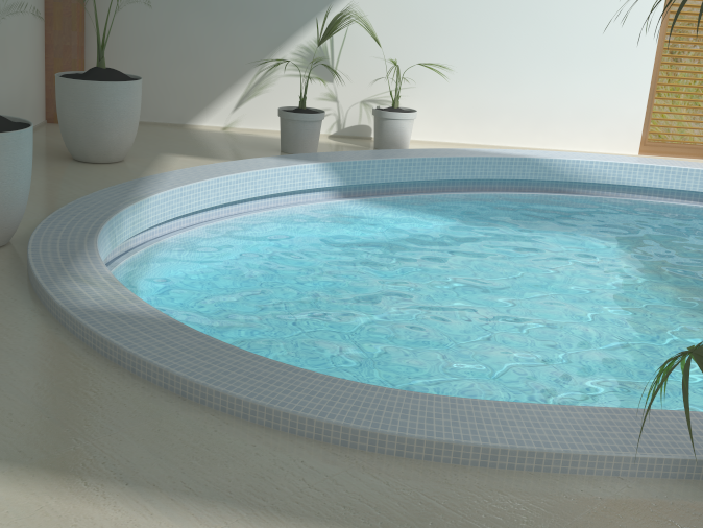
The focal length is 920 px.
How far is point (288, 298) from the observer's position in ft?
17.1

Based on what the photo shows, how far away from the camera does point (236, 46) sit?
8.71 meters

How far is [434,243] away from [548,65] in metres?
3.18

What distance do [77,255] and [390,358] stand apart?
1.63 metres

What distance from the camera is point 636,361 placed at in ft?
15.6

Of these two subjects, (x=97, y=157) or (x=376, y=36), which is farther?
(x=376, y=36)

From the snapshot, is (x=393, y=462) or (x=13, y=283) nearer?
(x=393, y=462)

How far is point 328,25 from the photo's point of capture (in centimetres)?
814

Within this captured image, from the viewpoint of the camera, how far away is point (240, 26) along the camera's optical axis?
28.4 ft

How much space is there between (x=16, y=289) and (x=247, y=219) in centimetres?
270

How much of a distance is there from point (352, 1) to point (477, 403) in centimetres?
609

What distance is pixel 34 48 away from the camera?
801 cm

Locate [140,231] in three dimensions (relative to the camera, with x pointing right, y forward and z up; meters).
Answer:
(-1.33, 5.75, 0.21)

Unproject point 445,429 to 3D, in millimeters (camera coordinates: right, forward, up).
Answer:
(311, 3109, -548)

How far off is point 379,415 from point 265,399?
0.39 meters

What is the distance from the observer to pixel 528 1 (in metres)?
8.71

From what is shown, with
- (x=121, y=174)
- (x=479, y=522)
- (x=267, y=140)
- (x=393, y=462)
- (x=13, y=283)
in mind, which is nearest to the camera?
(x=479, y=522)

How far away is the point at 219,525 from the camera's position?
8.50ft

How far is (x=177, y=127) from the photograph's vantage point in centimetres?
882

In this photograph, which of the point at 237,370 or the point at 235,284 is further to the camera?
the point at 235,284

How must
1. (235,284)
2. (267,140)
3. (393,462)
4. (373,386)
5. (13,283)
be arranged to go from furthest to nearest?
(267,140) > (235,284) > (13,283) > (373,386) > (393,462)

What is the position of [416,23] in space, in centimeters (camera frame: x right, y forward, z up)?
(61, 872, 226)

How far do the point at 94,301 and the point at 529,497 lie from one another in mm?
2039
